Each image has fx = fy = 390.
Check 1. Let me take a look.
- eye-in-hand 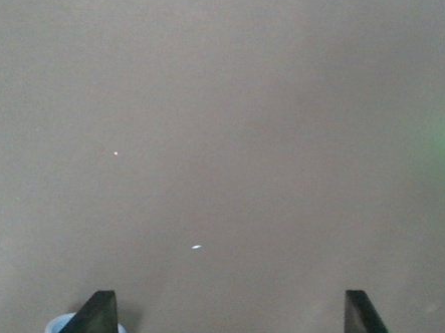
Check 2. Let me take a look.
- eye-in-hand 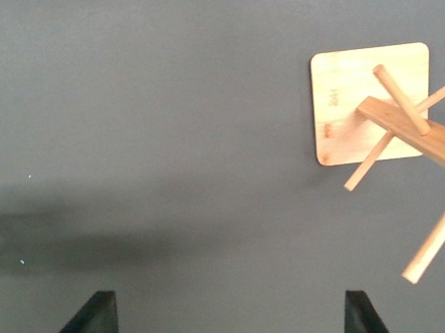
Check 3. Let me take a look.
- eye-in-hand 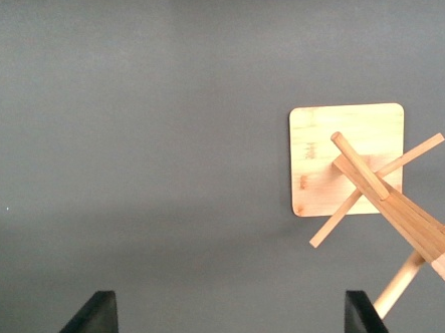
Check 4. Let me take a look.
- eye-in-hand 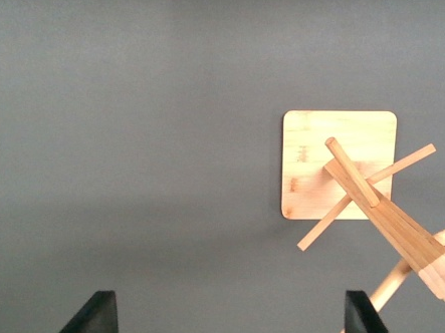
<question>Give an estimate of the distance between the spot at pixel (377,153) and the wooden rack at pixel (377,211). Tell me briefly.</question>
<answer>roughly 239 mm</answer>
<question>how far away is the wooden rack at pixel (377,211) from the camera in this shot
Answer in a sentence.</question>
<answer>Its depth is about 329 mm.</answer>
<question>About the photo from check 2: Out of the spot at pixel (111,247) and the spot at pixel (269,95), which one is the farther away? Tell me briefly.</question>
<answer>Farther: the spot at pixel (111,247)</answer>
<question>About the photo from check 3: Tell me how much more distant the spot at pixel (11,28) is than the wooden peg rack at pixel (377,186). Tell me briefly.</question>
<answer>Estimated 234 mm.</answer>
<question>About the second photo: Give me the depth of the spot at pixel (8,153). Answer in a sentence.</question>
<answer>That's 605 mm.</answer>
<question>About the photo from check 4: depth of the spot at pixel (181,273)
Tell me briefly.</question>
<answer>612 mm.</answer>
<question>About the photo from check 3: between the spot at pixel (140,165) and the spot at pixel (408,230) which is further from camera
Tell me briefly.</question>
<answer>Looks like the spot at pixel (140,165).</answer>
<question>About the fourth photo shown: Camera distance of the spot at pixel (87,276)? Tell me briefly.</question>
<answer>624 mm, roughly.</answer>
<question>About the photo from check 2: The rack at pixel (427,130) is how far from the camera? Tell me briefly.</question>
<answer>Roughly 326 mm from the viewpoint.</answer>
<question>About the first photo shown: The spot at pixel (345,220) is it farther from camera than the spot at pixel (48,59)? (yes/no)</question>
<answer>yes</answer>
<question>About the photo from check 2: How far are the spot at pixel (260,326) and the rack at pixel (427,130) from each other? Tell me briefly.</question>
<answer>Close to 465 mm.</answer>
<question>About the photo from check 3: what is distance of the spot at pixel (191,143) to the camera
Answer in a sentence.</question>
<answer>The camera is 574 mm from the spot at pixel (191,143).</answer>
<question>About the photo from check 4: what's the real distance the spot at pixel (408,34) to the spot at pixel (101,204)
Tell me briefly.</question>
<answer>About 508 mm apart.</answer>
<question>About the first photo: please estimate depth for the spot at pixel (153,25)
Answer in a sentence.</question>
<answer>I'd say 466 mm.</answer>
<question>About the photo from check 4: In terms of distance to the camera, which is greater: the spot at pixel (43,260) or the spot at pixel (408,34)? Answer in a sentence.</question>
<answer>My answer is the spot at pixel (43,260).</answer>
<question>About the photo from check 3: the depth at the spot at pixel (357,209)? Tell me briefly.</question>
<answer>569 mm, roughly.</answer>
